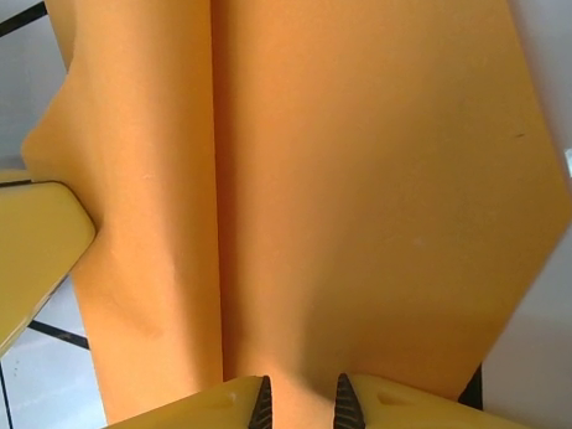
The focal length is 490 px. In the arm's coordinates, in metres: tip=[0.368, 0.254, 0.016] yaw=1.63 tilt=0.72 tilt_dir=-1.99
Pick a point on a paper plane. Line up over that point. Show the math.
Paper plane: pixel (384, 163)
Going straight down, the gripper lands at: (322, 389)
Gap right in the image ≈ 0.015 m
Gap up in the image ≈ 0.045 m
Image right, in the arm's axes = (cos(yaw), sin(yaw)) = (cos(1.63), sin(1.63)) = (-0.059, 0.998)
Image up, in the arm's axes = (-sin(yaw), cos(yaw)) = (-0.998, -0.059)
Move = gap right × image right + gap up × image up = 0.015 × (-0.059, 0.998) + 0.045 × (-0.998, -0.059) = (-0.046, 0.012) m
New position = tip + move = (0.368, 0.254) + (-0.046, 0.012) = (0.322, 0.266) m
Distance to move = √((-0.046)² + 0.012²) = 0.048 m
Lined up already (within 0.02 m)? 0.048 ≥ 0.02, so no
